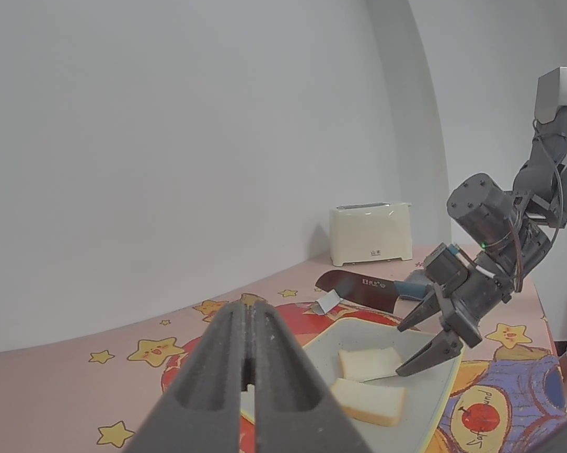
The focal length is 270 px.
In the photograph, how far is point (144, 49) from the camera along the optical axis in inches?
16.44

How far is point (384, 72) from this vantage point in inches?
61.51

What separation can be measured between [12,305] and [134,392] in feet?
0.773

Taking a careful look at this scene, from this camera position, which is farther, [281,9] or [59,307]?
[281,9]

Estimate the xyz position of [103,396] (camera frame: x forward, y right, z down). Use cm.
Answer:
(25.6, -19.5, 21.0)

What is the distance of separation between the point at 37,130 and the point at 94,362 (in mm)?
360

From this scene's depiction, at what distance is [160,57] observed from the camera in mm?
447

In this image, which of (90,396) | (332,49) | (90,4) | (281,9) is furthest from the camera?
(332,49)

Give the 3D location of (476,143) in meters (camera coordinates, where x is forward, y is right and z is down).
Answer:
(1.221, 1.003, -0.373)

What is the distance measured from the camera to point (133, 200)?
438 millimetres

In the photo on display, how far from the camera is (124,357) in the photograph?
34.1 centimetres

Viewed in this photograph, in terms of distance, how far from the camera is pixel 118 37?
1.220 ft

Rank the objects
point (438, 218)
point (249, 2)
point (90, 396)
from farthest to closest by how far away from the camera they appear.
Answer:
point (438, 218) > point (249, 2) > point (90, 396)

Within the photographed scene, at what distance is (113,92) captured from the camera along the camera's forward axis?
384 mm

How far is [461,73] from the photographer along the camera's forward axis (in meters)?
1.181

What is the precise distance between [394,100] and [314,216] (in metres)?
1.176

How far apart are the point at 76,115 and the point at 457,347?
0.592 meters

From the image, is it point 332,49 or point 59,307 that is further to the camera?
point 332,49

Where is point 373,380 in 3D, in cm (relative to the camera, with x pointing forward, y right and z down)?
(29.6, 10.4, 17.7)

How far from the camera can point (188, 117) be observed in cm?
51.5

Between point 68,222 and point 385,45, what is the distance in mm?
1954

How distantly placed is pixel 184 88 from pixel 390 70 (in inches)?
61.22

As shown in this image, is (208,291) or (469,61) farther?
(469,61)
